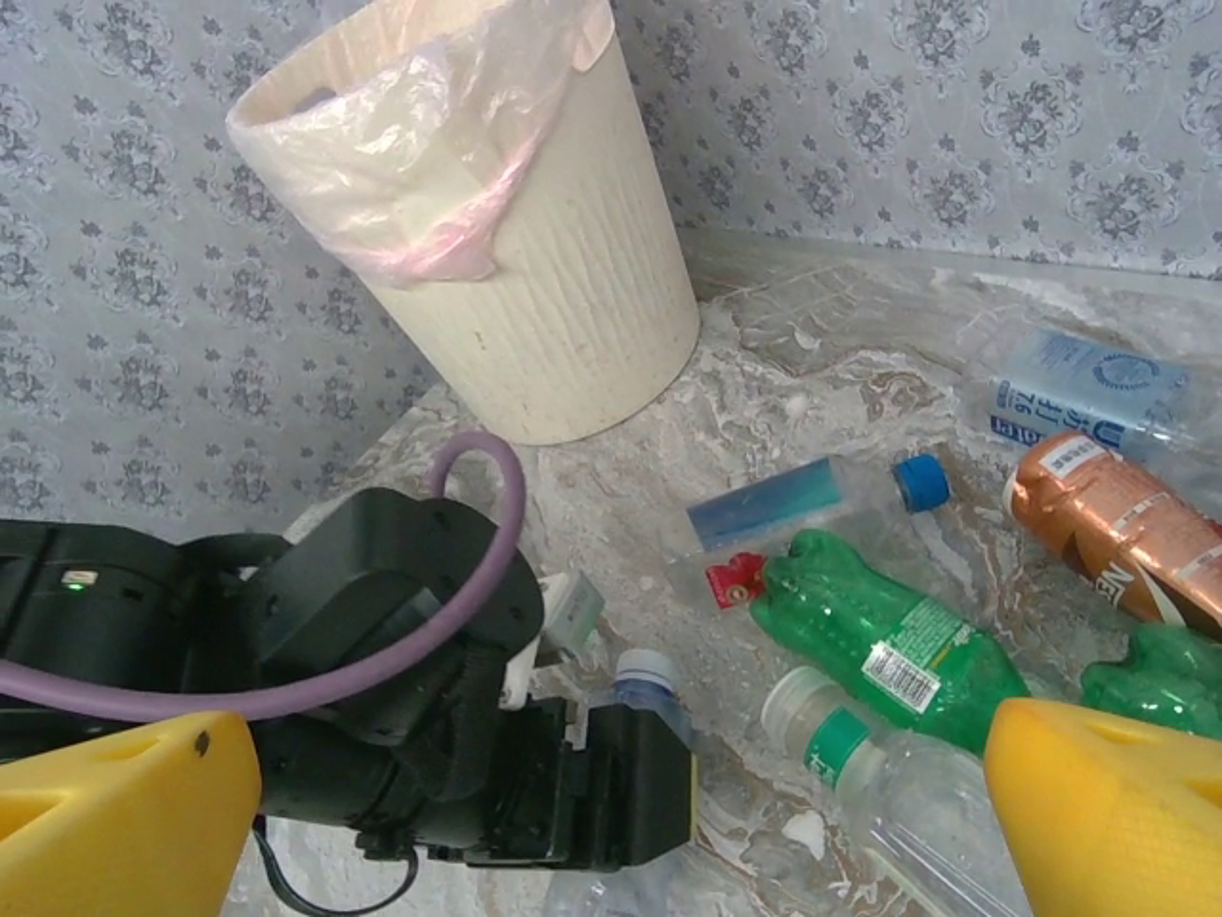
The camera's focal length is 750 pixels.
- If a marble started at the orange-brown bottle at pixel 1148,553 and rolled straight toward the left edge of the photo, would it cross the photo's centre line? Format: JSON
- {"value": "yes"}
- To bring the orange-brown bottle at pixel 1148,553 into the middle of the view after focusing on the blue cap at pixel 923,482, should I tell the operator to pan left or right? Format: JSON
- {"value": "right"}
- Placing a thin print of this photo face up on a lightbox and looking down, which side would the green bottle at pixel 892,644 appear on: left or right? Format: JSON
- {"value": "right"}
